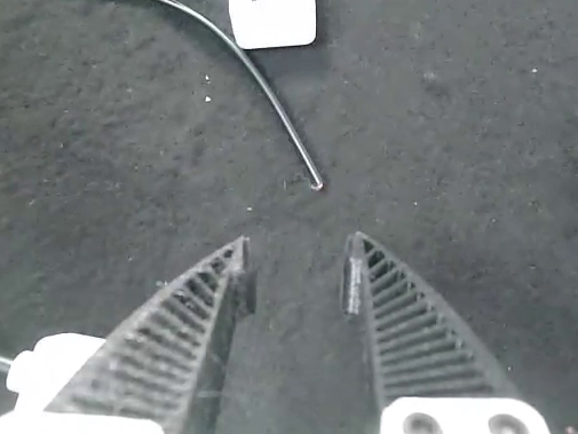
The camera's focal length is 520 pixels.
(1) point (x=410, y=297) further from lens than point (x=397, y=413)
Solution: yes
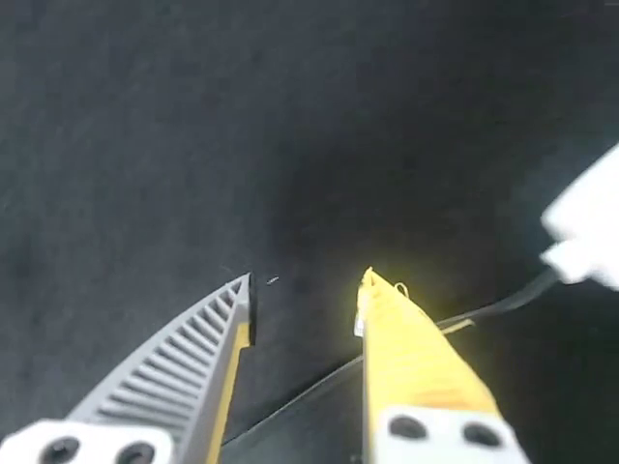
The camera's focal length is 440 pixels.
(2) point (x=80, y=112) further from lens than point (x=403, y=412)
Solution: yes
